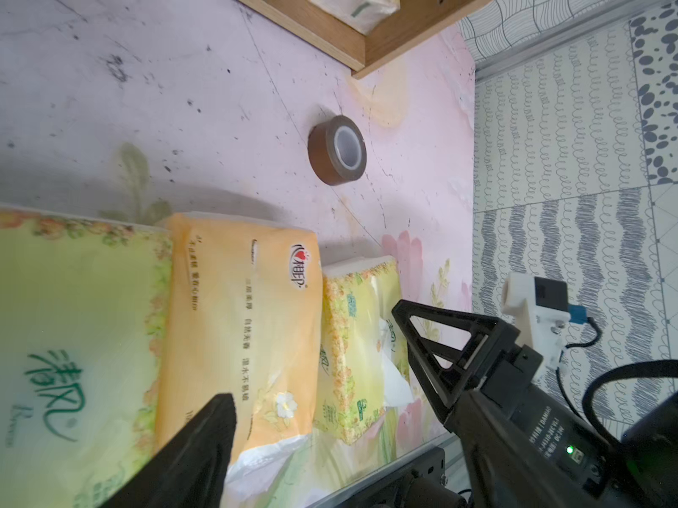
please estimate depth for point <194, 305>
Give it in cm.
approx. 14.6 centimetres

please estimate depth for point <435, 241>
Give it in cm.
approx. 44.5 centimetres

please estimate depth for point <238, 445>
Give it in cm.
approx. 15.4 centimetres

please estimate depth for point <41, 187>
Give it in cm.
approx. 14.1 centimetres

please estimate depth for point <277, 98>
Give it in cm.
approx. 24.1 centimetres

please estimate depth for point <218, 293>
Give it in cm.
approx. 15.4 centimetres

